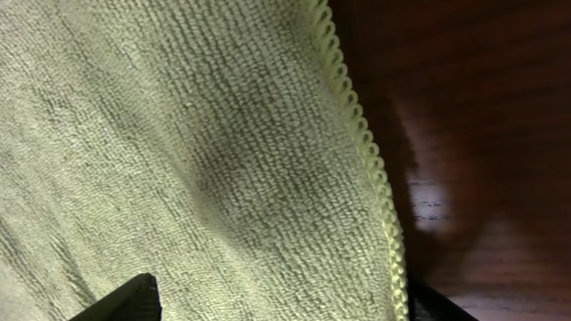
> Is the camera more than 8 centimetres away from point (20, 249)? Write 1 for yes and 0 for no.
1
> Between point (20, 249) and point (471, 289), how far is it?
17.3 centimetres
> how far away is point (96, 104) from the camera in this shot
10.5 centimetres
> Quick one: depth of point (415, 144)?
7.9 centimetres
